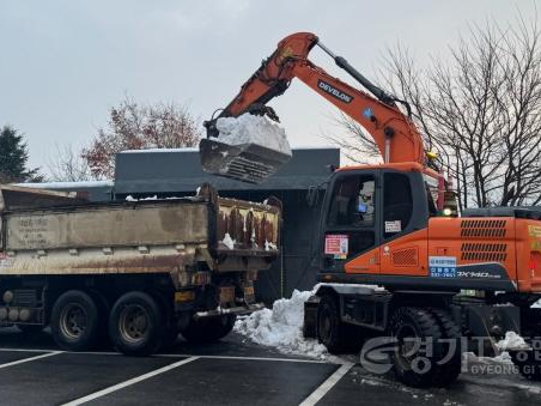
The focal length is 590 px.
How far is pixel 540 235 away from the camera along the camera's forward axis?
7660mm

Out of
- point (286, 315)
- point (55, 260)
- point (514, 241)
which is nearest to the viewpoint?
point (514, 241)

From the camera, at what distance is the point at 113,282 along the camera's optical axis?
34.5 ft

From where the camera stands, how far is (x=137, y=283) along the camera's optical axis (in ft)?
33.7

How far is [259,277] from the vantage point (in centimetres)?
1795

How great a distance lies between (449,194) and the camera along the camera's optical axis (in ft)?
29.3

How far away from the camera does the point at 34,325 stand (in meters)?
11.1

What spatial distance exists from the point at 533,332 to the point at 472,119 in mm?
7921

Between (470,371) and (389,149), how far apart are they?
3.64 m

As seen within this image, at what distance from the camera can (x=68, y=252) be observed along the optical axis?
34.4ft

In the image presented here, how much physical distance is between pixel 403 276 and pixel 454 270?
76cm

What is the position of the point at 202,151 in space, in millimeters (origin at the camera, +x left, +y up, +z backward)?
(1229, 934, -10713)

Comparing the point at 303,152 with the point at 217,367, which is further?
the point at 303,152

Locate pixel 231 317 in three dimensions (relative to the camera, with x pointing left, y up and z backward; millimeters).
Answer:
(756, -2229, -11468)

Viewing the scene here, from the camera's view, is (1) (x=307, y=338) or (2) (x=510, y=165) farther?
(2) (x=510, y=165)

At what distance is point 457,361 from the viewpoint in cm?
752

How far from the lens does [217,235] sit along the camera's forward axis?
9.71m

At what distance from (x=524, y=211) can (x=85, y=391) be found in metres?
6.03

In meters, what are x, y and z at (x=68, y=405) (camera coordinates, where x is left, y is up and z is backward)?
(2.28, -2.29, -6.65)

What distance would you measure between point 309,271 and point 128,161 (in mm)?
6479

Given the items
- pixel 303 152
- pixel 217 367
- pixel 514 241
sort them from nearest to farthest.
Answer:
pixel 514 241 < pixel 217 367 < pixel 303 152

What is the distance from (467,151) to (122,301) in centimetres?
941

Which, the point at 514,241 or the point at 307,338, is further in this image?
the point at 307,338
